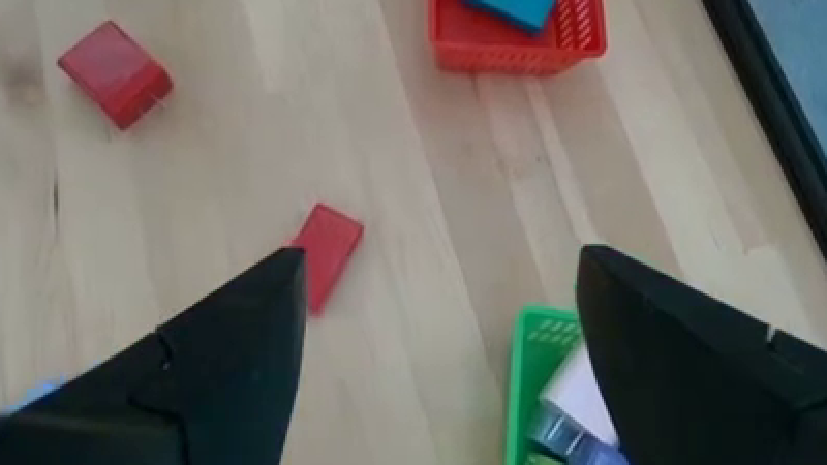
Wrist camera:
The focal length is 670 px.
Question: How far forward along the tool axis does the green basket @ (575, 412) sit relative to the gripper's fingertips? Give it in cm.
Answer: The green basket @ (575, 412): 18.8 centimeters.

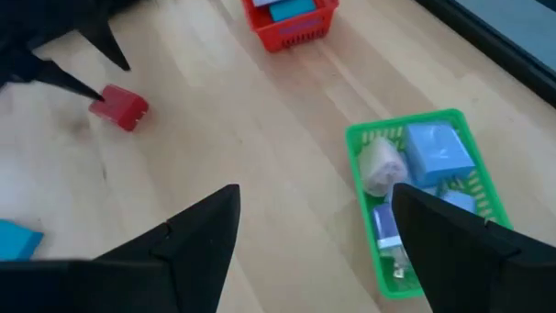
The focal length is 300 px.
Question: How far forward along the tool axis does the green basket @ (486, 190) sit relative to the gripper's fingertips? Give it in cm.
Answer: The green basket @ (486, 190): 13.0 centimeters.

